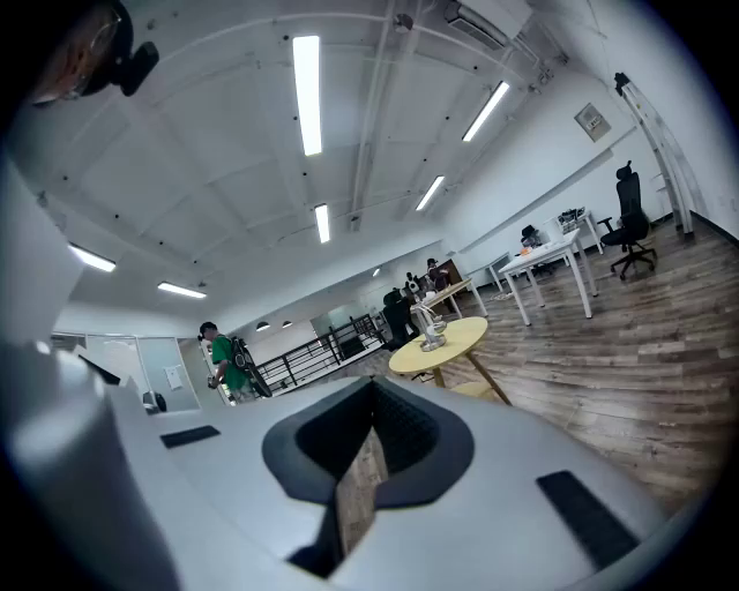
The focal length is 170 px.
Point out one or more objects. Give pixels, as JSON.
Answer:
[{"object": "lamp", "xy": [430, 326]}]

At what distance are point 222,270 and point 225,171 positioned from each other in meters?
3.198

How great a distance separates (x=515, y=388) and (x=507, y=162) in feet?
14.524

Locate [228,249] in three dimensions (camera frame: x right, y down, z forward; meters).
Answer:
(-3.475, -1.018, 3.491)

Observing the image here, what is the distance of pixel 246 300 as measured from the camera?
4259 mm

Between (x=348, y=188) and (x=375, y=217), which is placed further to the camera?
(x=375, y=217)

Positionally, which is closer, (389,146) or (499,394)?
(499,394)

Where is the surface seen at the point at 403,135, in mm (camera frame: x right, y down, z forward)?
(579, -2800, 2488)

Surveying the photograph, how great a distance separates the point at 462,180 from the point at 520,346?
4607mm

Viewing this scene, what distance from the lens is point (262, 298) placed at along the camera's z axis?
14.311 feet

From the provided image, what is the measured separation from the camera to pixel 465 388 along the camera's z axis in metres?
1.017

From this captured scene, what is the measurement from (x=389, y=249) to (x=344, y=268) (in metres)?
1.516

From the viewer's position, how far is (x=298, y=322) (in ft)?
18.086

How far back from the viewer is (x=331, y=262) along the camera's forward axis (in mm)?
4895

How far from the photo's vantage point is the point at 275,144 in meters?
1.920

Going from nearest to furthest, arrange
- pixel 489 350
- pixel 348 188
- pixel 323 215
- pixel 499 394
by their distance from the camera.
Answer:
pixel 499 394 → pixel 489 350 → pixel 323 215 → pixel 348 188

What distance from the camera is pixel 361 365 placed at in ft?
12.546

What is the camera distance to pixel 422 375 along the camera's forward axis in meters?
2.053
